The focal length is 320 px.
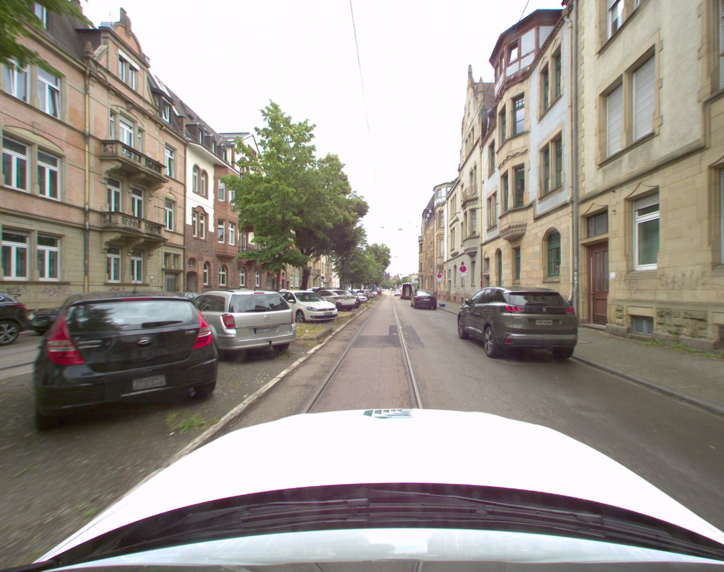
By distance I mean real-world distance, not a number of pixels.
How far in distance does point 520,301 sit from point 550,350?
152cm

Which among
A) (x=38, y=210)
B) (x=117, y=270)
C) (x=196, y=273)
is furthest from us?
(x=196, y=273)

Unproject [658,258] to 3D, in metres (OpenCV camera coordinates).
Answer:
(7.45, -0.68, 7.53)

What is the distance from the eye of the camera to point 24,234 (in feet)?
48.3

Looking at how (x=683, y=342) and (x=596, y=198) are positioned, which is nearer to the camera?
(x=683, y=342)

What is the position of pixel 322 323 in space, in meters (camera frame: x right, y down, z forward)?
(-1.65, 1.58, 14.03)

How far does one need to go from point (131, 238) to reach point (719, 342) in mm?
24748

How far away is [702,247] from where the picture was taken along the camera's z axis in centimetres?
643

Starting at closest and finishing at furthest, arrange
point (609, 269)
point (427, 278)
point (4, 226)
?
point (609, 269), point (4, 226), point (427, 278)

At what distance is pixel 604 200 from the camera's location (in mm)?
9608

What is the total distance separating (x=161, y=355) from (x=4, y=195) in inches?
623

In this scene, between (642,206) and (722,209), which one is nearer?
(722,209)

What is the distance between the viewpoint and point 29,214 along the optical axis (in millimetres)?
14616

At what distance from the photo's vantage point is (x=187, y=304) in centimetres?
463

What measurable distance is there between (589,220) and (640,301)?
3.76 metres

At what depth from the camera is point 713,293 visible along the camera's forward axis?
20.3 feet

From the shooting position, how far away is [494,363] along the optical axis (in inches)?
246

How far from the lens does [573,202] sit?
36.8 ft

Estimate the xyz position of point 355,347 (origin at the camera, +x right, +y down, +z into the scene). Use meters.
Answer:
(-0.14, 1.56, 8.31)

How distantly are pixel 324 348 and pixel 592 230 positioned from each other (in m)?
9.90

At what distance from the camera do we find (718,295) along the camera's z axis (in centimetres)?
609

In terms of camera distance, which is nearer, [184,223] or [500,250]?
[500,250]

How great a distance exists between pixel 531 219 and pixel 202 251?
24.4 m
